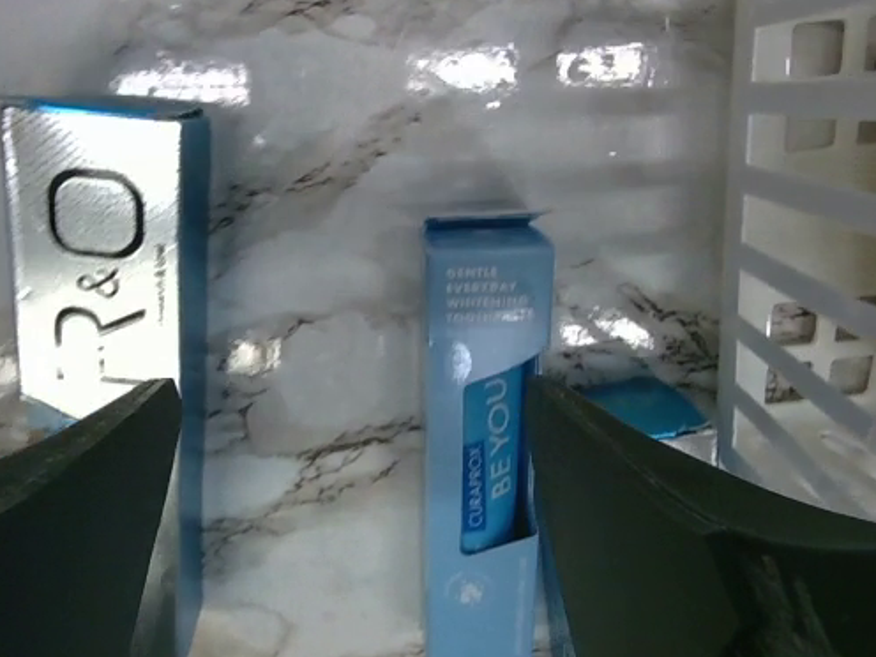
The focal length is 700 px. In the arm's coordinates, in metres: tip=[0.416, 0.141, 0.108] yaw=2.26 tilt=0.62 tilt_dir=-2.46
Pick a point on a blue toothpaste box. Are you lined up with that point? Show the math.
Blue toothpaste box: pixel (488, 281)
Where the gripper would land, going straight down: (358, 299)
Offset right in the image: about 0.037 m
Offset up in the image: about 0.012 m
Image right, in the arm's axes = (cos(yaw), sin(yaw)) = (cos(2.26), sin(2.26)) = (-0.636, 0.772)
Image up, in the arm's axes = (-sin(yaw), cos(yaw)) = (-0.772, -0.636)
Move = offset right * image right + offset up * image up = 0.037 * (-0.636, 0.772) + 0.012 * (-0.772, -0.636) = (-0.033, 0.021) m
Target = tip + move = (0.416, 0.141) + (-0.033, 0.021) = (0.383, 0.162) m
Distance to move = sqrt((-0.033)^2 + 0.021^2) = 0.039 m
Lined up (within 0.02 m)? 0.039 >= 0.02, so no
